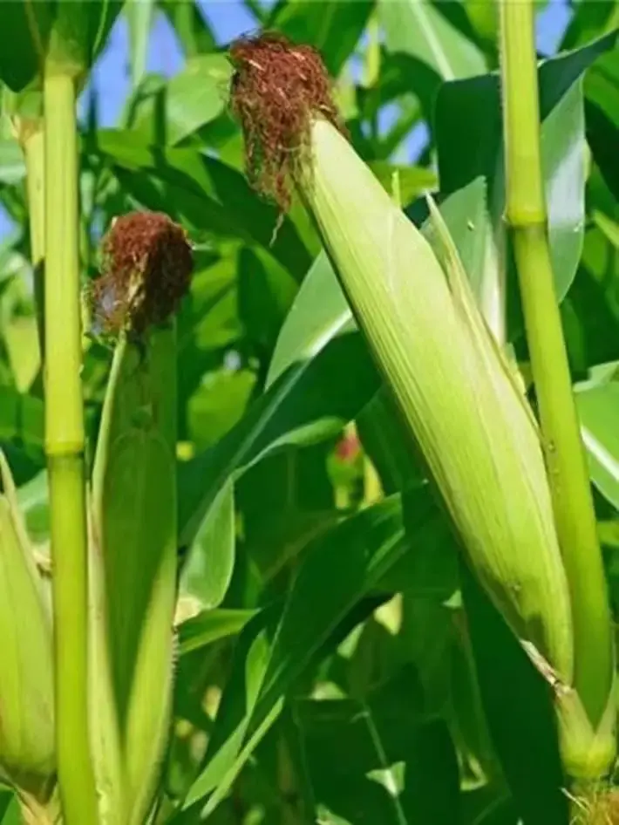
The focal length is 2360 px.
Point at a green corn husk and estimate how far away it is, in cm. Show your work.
Position in the image: (137, 513)
Opposite edges: (128, 822), (146, 212)
Size in pixels = √((146 − 128)² + (822 − 212)²) = 610 px
True size ≈ 25.6 cm
Distance from the camera = focal length × true size ÷ size in pixels = 2360 × 25.6 ÷ 610 = 99.0 cm
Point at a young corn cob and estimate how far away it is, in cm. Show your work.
Position in the image: (418, 347)
Opposite edges: (261, 38), (601, 755)
Size in pixels = √((601 − 261)² + (755 − 38)²) = 794 px
True size ≈ 30.6 cm
Distance from the camera = focal length × true size ÷ size in pixels = 2360 × 30.6 ÷ 794 = 91.0 cm
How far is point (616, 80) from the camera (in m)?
1.30
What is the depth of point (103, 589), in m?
0.96
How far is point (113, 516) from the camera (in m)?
0.98
